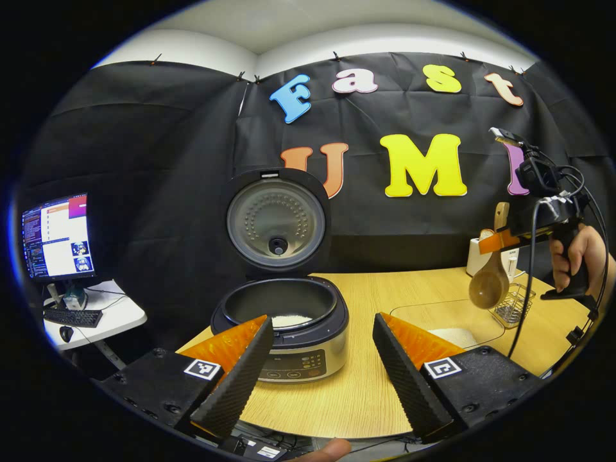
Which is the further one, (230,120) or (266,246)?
(230,120)

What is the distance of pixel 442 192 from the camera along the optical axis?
62.4 cm

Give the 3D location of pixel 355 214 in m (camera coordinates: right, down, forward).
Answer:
(0.185, -0.074, 0.785)

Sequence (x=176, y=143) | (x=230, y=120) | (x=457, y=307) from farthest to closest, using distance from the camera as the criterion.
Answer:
(x=230, y=120) > (x=176, y=143) > (x=457, y=307)

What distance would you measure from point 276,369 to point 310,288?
18.9 cm

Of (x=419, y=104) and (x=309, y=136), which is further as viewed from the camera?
(x=309, y=136)

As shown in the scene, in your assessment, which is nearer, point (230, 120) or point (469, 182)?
point (469, 182)

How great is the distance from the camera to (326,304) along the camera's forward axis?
322mm

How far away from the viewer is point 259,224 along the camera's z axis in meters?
0.386

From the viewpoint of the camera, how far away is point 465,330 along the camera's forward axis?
279mm

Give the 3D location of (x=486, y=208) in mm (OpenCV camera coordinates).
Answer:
(670, -100, 544)

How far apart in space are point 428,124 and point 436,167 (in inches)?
8.36

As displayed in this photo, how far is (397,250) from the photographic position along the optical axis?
2.426 feet

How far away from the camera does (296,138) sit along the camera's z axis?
2.789 ft

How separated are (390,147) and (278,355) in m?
0.806

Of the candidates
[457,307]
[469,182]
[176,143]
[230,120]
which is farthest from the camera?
[230,120]

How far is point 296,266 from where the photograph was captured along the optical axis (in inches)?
15.45

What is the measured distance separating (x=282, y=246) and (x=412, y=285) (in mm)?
474

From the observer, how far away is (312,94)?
2.596ft

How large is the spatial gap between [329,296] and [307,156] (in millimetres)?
714

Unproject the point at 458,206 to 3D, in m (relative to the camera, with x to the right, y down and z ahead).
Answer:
(0.558, -0.105, 0.604)

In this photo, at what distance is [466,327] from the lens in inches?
11.42

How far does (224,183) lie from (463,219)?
3.586ft
